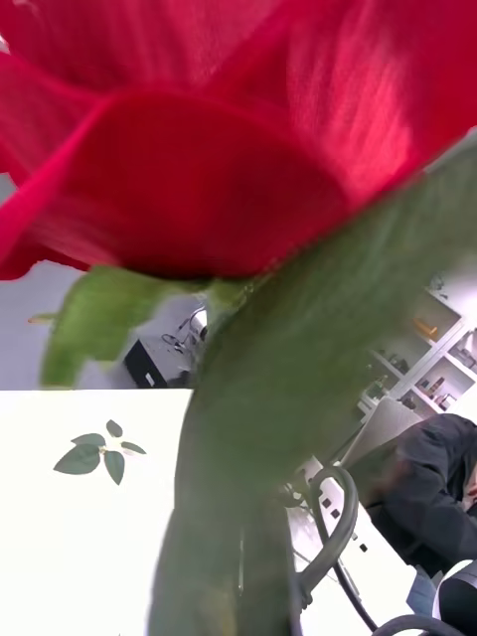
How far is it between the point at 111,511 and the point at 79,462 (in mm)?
82

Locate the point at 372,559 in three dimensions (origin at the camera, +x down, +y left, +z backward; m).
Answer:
(0.454, -0.254, -0.723)

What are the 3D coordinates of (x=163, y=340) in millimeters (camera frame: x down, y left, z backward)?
(153, 502, -2692)

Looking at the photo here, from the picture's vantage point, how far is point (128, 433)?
67.3 cm

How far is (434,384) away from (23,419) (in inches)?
213.31

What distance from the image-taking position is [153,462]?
2.146 ft

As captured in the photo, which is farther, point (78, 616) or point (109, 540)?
point (109, 540)

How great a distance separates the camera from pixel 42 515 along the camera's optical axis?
1.474ft

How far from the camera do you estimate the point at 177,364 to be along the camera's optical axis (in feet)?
8.201

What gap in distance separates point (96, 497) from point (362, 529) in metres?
0.514

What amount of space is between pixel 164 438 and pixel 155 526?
0.640ft

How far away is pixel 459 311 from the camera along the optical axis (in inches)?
188.42

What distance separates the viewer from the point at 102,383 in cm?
217.1

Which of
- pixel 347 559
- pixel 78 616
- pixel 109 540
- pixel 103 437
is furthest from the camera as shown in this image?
pixel 347 559

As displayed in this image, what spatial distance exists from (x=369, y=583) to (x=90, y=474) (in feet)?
1.810

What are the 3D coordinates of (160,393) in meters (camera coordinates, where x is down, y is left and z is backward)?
(0.165, 0.167, -0.858)

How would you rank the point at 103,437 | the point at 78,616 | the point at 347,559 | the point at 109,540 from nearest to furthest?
1. the point at 78,616
2. the point at 109,540
3. the point at 103,437
4. the point at 347,559

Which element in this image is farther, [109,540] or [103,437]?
[103,437]

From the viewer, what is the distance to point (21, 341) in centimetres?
205.8

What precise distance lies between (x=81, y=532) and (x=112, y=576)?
63 mm

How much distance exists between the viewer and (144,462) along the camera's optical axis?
2.100 ft

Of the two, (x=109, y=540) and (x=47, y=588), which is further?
(x=109, y=540)

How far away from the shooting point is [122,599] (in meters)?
0.432
